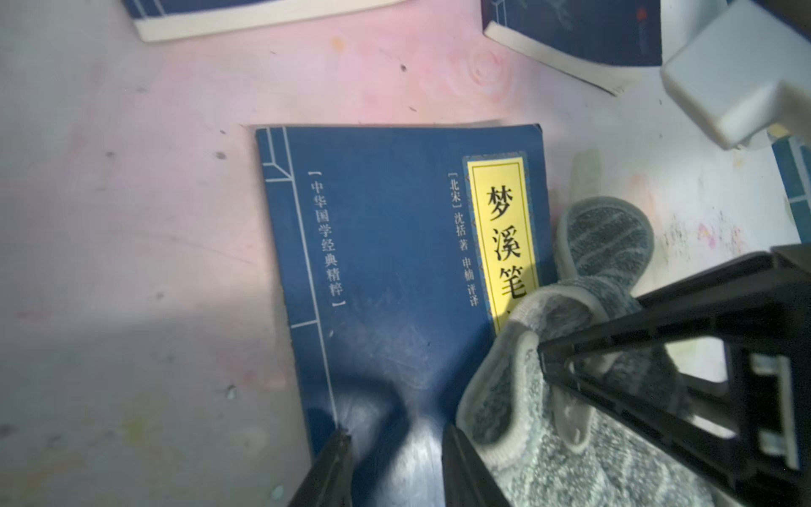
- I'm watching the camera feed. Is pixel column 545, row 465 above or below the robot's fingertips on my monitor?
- Below.
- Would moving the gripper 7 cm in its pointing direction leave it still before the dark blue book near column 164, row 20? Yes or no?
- no
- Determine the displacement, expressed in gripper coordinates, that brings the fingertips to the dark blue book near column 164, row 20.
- 0.076 m left, 0.115 m up, 0.056 m forward.
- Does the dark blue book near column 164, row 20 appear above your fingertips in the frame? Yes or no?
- Yes.
